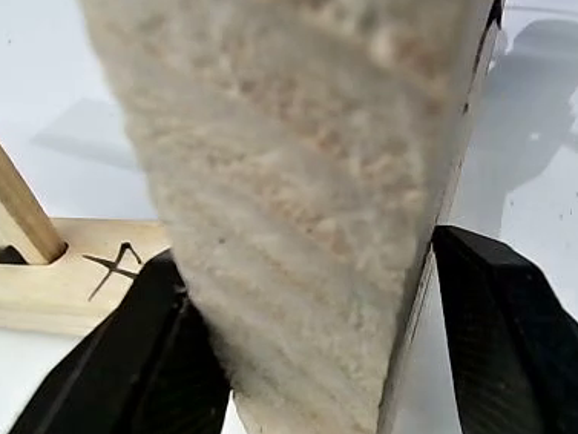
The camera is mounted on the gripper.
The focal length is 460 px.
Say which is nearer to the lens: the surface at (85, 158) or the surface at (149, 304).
the surface at (149, 304)

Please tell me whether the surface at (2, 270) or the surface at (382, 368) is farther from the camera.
the surface at (2, 270)

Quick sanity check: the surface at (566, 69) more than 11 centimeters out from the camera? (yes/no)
yes

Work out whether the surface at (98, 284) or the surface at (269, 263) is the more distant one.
the surface at (98, 284)

